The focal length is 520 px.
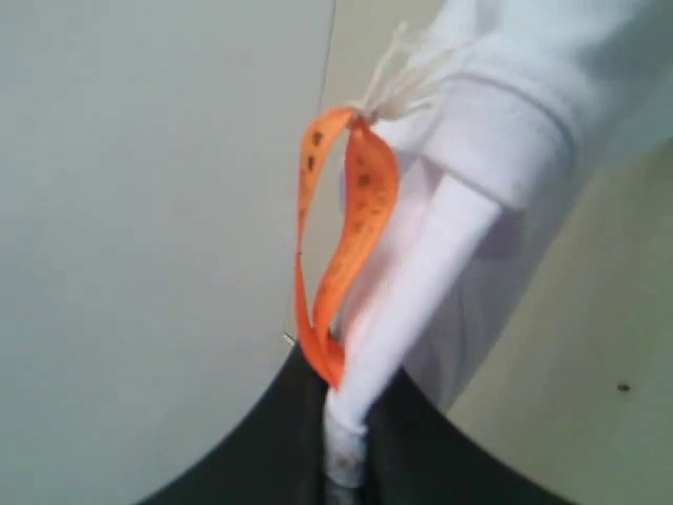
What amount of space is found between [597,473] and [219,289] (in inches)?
15.30

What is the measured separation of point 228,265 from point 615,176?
37.4 centimetres

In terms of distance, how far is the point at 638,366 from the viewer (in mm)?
385

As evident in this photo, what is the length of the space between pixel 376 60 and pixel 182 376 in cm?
39.3

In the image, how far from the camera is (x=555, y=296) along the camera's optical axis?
1.386 feet

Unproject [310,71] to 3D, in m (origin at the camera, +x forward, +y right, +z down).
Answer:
(0.541, -0.025, -0.165)

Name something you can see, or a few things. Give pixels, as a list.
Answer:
- orange neck tag (352, 226)

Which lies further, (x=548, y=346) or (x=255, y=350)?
(x=255, y=350)

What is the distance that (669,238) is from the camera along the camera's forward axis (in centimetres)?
35.6

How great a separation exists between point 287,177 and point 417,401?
50.1 cm

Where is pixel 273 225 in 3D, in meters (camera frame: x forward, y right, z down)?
(0.588, -0.069, -0.004)

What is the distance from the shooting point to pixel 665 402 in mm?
376

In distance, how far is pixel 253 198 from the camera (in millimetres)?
548

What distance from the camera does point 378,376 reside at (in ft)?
0.294

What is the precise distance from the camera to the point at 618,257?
1.253ft

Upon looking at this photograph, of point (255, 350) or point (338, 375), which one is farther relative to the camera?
point (255, 350)

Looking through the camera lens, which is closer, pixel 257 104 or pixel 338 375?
pixel 338 375

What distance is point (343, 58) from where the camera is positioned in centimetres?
54.4
